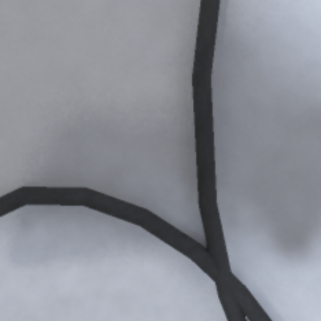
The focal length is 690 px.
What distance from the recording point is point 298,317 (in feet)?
0.586

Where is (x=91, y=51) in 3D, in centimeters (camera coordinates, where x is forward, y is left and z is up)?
(16.5, 1.7, 2.6)

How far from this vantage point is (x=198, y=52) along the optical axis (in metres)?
0.160

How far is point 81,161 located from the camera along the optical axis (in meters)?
0.171

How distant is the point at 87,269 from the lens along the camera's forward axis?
0.583 ft

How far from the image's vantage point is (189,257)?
0.172 m

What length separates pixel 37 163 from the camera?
0.565ft

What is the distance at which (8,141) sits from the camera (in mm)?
171

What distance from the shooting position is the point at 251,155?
16.9 cm

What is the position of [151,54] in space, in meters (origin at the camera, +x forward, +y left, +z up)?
(0.165, 0.002, 0.025)

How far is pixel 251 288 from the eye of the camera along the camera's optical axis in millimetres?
177
